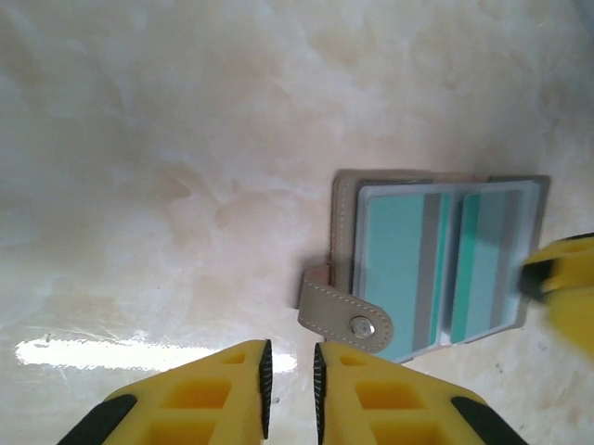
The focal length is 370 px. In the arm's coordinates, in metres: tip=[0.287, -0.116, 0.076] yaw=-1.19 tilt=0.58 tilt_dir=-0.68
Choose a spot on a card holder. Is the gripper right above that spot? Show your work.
Card holder: pixel (345, 199)
Where the gripper would land: (216, 284)
Gap right in the picture ≈ 0.057 m
Gap up in the picture ≈ 0.033 m
Picture right, in the arm's axes = (cos(yaw), sin(yaw)) = (cos(-1.19), sin(-1.19)) = (0.372, -0.928)
Picture up, in the arm's axes = (-sin(yaw), cos(yaw)) = (0.928, 0.372)
Move = gap right × picture right + gap up × picture up = 0.057 × (0.372, -0.928) + 0.033 × (0.928, 0.372) = (0.052, -0.041) m
New position = tip + move = (0.287, -0.116) + (0.052, -0.041) = (0.339, -0.157) m
Distance to move = √(0.052² + (-0.041)²) = 0.066 m
Lined up (within 0.02 m)? 0.066 ≥ 0.02, so no
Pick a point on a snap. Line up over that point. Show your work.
Snap: pixel (364, 325)
Where the gripper would land: (216, 284)
Gap right in the picture ≈ 0.052 m
Gap up in the picture ≈ -0.016 m
Picture right, in the arm's axes = (cos(yaw), sin(yaw)) = (cos(-1.19), sin(-1.19)) = (0.372, -0.928)
Picture up, in the arm's axes = (-sin(yaw), cos(yaw)) = (0.928, 0.372)
Move = gap right × picture right + gap up × picture up = 0.052 × (0.372, -0.928) + (-0.016) × (0.928, 0.372) = (0.004, -0.054) m
New position = tip + move = (0.287, -0.116) + (0.004, -0.054) = (0.291, -0.170) m
Distance to move = √(0.004² + (-0.054)²) = 0.054 m
Lined up already (within 0.02 m)? 0.054 ≥ 0.02, so no
